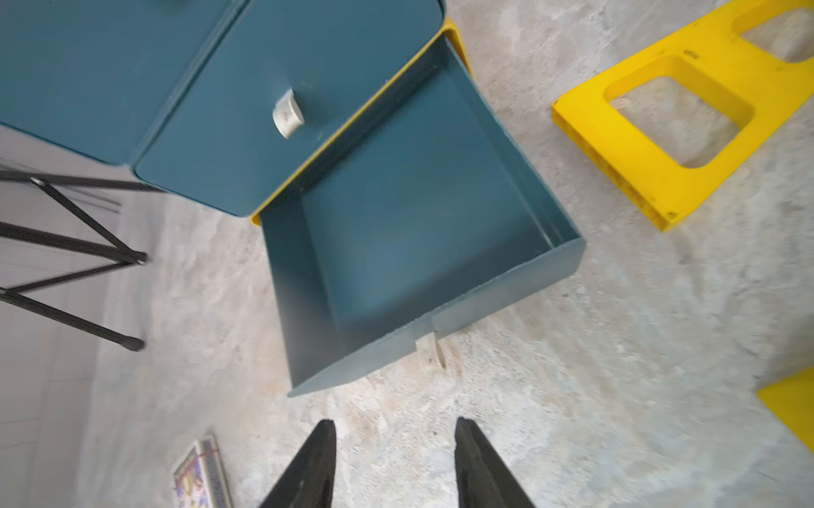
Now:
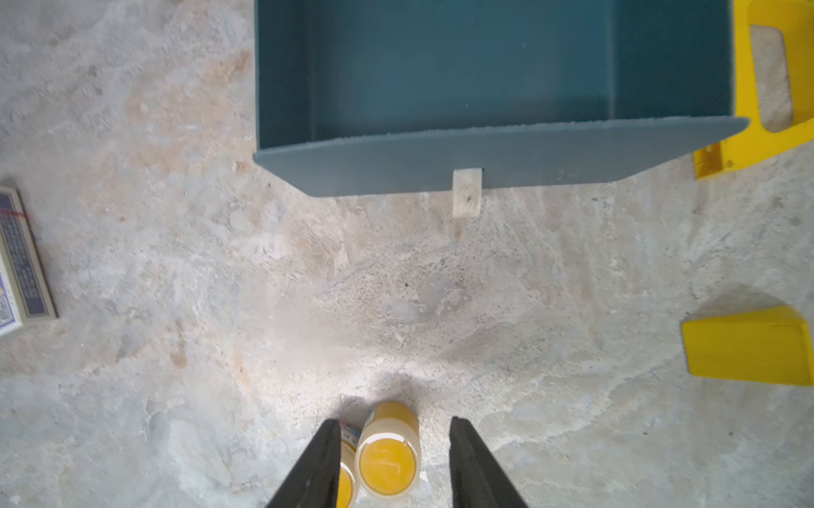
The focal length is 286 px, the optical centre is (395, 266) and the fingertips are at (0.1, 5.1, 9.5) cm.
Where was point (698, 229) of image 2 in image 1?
[700, 277]
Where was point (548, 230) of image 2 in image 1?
[535, 340]
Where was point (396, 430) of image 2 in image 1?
out of view
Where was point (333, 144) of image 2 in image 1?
[334, 365]
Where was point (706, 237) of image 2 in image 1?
[717, 282]
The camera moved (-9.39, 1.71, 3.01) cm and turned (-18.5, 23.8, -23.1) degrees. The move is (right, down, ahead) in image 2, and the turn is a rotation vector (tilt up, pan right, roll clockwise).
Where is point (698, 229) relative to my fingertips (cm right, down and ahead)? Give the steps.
In image 1: (700, 277)
Lens distortion: small
Without the rotation = (700, 277) rotated by (18.5, -23.8, 23.1) degrees = (512, 262)
Shift in x = 512 − 698 = -186 px
Pixels from centre = 512 − 395 = 117 px
Depth = (focal length × move right − pixels from centre × move ahead) ÷ shift = (286 × (-9.39) − 117 × 3.01) ÷ (-186) = (-2685.54 − 352.17) ÷ (-186) = -3037.71 ÷ (-186) = 16.3 cm
Right of the camera = (x − centre x) × depth ÷ focal length = (698 − 395) × 16.3 ÷ 286 = 17.3 cm
Down from the camera = (y − centre y) × depth ÷ focal length = (229 − 266) × 16.3 ÷ 286 = -2.1 cm
Offset = (right, down, depth) − fingertips = (17.3, -2.1, 16.3) − (0.1, 5.1, 9.5) = (17.2, -7.2, 6.8) cm
Between the fingers? no
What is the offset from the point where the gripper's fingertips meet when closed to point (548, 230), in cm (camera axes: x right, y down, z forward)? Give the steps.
In image 1: (535, 340)
Lens distortion: small
Without the rotation = (535, 340) rotated by (18.5, -23.8, 23.1) degrees = (388, 265)
Shift in x = 388 − 548 = -160 px
Pixels from centre = 388 − 395 = -7 px
Depth = (focal length × move right − pixels from centre × move ahead) ÷ shift = (286 × (-9.39) − (-7) × 3.01) ÷ (-160) = (-2685.54 − (-21.07)) ÷ (-160) = -2664.47 ÷ (-160) = 16.7 cm
Right of the camera = (x − centre x) × depth ÷ focal length = (548 − 395) × 16.7 ÷ 286 = 8.9 cm
Down from the camera = (y − centre y) × depth ÷ focal length = (230 − 266) × 16.7 ÷ 286 = -2.1 cm
Offset = (right, down, depth) − fingertips = (8.9, -2.1, 16.7) − (0.1, 5.1, 9.5) = (8.8, -7.2, 7.2) cm
Between the fingers? no
